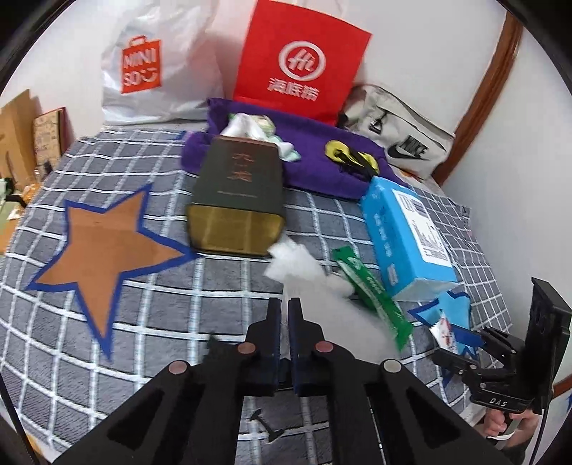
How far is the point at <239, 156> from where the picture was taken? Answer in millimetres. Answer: 197 millimetres from the camera.
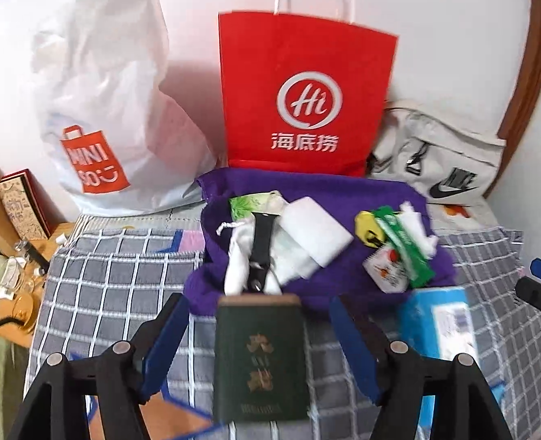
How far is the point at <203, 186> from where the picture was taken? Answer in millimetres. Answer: 335 millimetres from the camera.
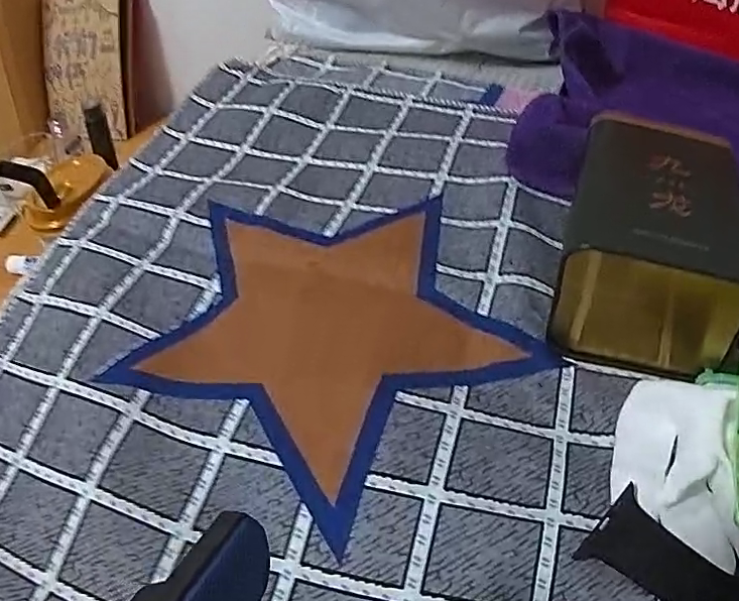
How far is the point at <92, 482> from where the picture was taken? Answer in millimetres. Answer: 220 millimetres from the camera.
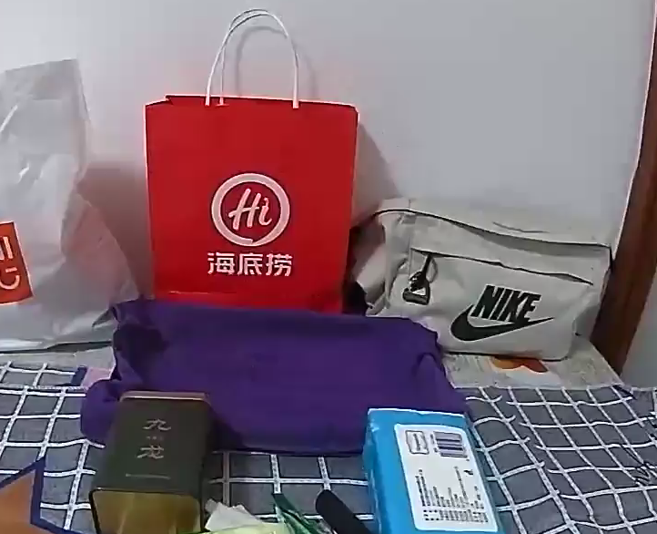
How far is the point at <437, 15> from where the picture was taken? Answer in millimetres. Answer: 684 millimetres from the camera.
